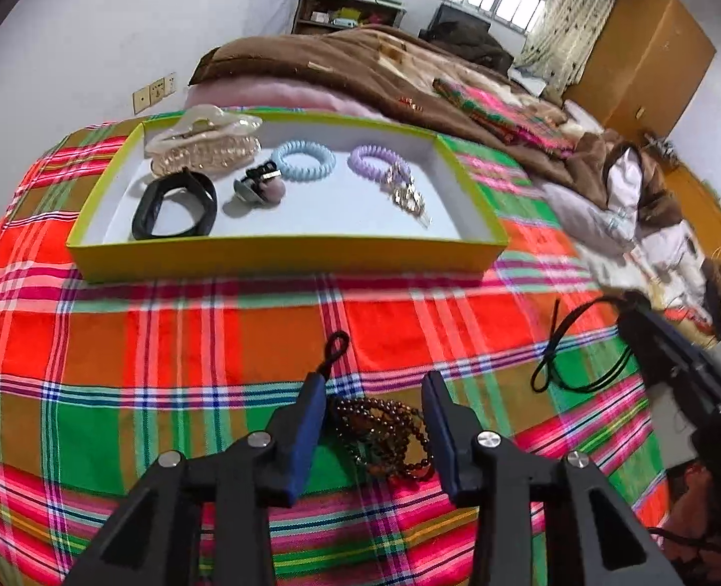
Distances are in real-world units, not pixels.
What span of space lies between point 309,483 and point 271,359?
0.202ft

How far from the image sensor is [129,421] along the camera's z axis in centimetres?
10.5

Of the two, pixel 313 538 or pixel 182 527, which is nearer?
pixel 182 527

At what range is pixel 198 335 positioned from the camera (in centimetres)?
13.9

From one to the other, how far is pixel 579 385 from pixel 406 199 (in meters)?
0.200

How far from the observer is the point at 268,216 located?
0.636ft

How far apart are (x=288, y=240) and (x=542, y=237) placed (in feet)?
0.850

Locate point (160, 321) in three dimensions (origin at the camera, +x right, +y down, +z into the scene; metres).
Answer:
(-0.105, 0.014, 0.136)

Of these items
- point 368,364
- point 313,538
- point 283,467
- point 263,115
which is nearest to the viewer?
point 283,467

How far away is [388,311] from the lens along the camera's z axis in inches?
6.94

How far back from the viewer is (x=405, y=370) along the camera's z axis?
158 mm

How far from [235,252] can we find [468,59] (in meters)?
2.310

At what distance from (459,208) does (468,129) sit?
1.169 feet

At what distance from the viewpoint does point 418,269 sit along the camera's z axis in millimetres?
196

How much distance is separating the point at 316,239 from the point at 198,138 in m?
0.128

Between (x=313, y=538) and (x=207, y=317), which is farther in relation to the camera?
(x=207, y=317)

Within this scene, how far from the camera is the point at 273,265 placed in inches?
6.40

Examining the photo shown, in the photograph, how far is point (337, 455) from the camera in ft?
0.409

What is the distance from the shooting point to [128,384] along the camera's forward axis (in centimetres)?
11.4

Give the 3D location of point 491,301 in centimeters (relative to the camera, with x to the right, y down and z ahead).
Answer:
(9.1, 0.6, 20.2)

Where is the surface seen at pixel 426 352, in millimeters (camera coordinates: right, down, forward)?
(37, 33, 167)

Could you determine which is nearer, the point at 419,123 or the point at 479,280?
the point at 479,280

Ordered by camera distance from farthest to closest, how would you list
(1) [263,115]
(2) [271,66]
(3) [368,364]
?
(2) [271,66] → (1) [263,115] → (3) [368,364]
